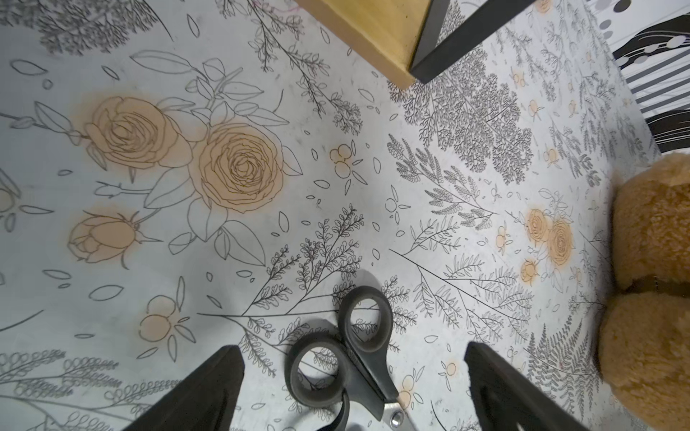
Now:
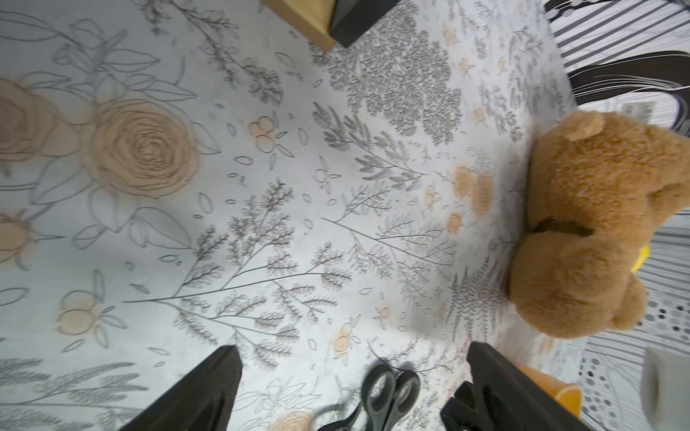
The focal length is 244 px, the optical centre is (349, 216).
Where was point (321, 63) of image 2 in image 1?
[397, 100]
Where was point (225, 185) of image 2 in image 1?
[302, 206]
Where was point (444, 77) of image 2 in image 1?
[514, 117]
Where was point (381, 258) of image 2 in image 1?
[448, 302]
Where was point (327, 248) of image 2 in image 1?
[392, 283]
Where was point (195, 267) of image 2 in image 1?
[266, 286]
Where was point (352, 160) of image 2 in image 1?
[422, 192]
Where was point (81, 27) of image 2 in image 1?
[211, 64]
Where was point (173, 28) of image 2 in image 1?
[278, 67]
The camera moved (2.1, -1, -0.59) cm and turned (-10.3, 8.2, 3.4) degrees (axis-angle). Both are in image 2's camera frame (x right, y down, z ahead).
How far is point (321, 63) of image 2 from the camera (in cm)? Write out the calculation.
In image 1: (397, 100)
Lens distortion: small, but non-square pixels can throw off triangulation
Depth: about 14.6 cm
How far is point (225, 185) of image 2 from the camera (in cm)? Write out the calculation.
In image 1: (302, 206)
Lens distortion: small
With the camera's turn undone = (302, 206) rotated by (10.3, -8.2, -3.4) degrees = (261, 164)
Parallax in x = 261 - 225 = 36 px
Pixels from centre = 261 - 349 = -88 px
Depth = (focal length * move right - pixels from centre * move ahead) / parallax = (244 * 2.1 - (-88) * (-0.59)) / 36 = (512.4 - 51.92) / 36 = 460.48 / 36 = 12.8 cm
